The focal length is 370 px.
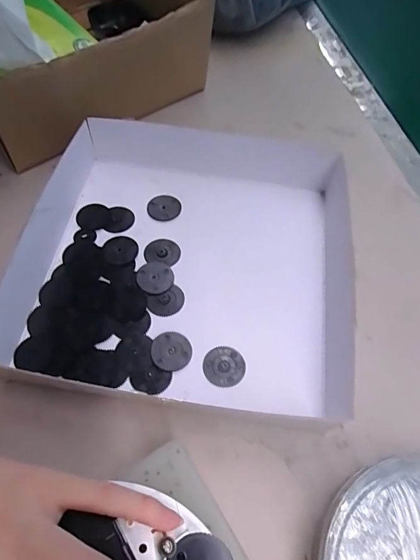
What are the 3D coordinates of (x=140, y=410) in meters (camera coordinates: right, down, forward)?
(-0.043, 0.080, 0.222)

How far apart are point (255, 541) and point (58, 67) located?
0.334 m

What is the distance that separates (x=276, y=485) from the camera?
0.206 metres

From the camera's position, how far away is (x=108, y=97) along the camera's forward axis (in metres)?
0.337

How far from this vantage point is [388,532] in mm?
187

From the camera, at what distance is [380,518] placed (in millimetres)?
189

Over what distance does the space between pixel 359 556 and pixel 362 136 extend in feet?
1.124

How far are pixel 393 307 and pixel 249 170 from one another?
155 mm

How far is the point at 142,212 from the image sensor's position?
306 mm

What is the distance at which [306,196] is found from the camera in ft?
1.054

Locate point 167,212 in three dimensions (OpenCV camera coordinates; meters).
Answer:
(-0.035, -0.053, 0.305)

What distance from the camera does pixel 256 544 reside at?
0.190 meters

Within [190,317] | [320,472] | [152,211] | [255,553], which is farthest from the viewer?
[152,211]

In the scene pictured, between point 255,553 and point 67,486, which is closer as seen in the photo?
point 67,486

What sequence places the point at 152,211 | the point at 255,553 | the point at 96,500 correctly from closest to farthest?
the point at 96,500
the point at 255,553
the point at 152,211

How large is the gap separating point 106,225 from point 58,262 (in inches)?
1.89

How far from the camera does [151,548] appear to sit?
6.04 inches

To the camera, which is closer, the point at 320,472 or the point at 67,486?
the point at 67,486

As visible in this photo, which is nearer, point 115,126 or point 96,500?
point 96,500

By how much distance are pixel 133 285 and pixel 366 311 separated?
16.6 cm

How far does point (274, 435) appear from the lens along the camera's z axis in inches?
8.65

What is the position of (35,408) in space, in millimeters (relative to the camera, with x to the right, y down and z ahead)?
(-108, 79, 221)

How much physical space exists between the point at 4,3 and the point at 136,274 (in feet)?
0.668
